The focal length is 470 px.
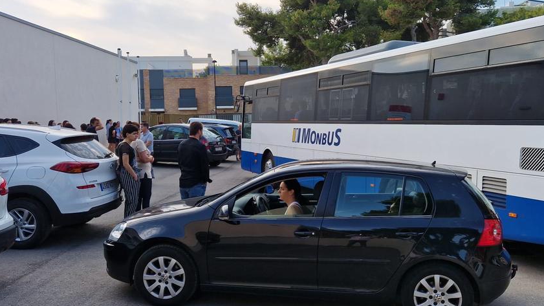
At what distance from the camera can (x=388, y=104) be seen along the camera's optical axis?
835cm

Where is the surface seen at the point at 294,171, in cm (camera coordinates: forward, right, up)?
(471, 23, -18)

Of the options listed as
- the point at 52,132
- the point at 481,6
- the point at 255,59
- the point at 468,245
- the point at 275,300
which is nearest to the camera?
the point at 468,245

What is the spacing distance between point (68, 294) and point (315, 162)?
9.61 ft

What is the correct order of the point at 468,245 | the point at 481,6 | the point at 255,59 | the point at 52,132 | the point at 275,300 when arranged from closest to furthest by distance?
the point at 468,245 < the point at 275,300 < the point at 52,132 < the point at 481,6 < the point at 255,59

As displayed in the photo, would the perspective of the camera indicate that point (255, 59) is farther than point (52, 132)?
Yes

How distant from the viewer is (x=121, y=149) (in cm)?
731

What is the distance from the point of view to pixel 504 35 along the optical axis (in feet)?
20.0

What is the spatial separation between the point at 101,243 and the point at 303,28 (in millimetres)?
22534

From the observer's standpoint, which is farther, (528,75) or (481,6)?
(481,6)

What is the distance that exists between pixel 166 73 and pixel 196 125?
44004 millimetres

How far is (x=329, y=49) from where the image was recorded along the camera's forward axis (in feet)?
89.7

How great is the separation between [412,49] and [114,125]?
44.8 feet

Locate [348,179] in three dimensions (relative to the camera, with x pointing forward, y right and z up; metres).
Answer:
(4.53, 0.73, -0.25)

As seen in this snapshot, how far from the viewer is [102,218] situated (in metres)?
9.18

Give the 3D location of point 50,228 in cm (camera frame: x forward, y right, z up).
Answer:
(691, -314, -106)

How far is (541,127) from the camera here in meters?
5.57

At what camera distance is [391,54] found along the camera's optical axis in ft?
27.6

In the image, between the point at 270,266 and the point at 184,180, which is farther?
the point at 184,180

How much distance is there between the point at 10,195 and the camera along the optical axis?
22.4ft

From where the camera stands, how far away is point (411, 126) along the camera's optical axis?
7721 mm

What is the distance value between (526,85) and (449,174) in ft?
7.61

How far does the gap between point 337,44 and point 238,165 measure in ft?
37.8
